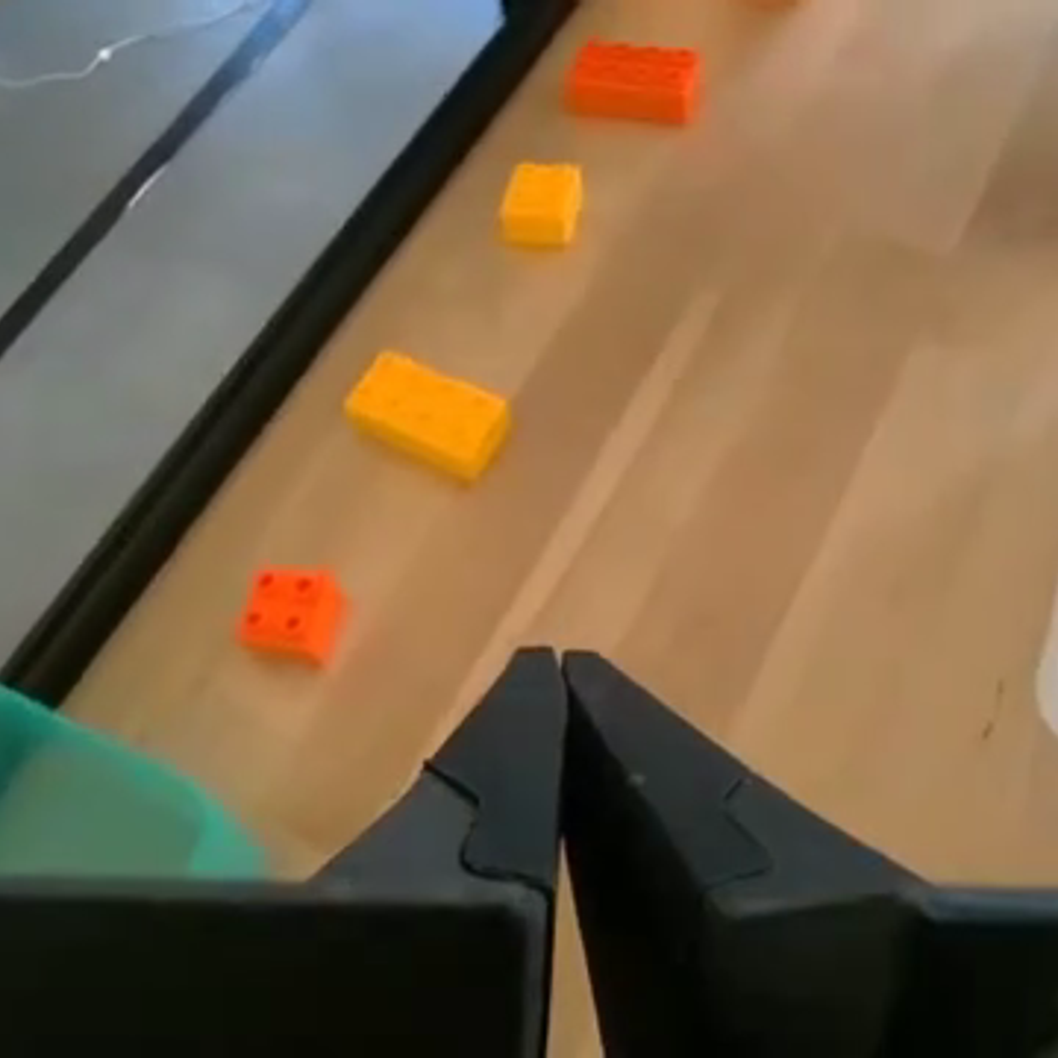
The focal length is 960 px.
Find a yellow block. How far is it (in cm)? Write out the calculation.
Position in the image: (430, 412)
Edge pixels: (362, 379), (499, 448)
Apparent span = sqrt((499 - 362)^2 + (448 - 379)^2) = 153 px
True span ≈ 6.9 cm
Depth = focal length * true span / apparent span = 960 * 6.9 / 153 = 43.3 cm
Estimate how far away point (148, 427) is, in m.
1.528
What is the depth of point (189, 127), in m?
1.910
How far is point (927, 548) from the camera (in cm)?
35.1
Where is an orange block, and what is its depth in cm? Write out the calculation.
Position in the image: (630, 83)
Edge pixels: (569, 77), (698, 87)
Apparent span = sqrt((698 - 569)^2 + (87 - 77)^2) = 129 px
True span ≈ 6.7 cm
Depth = focal length * true span / apparent span = 960 * 6.7 / 129 = 49.9 cm
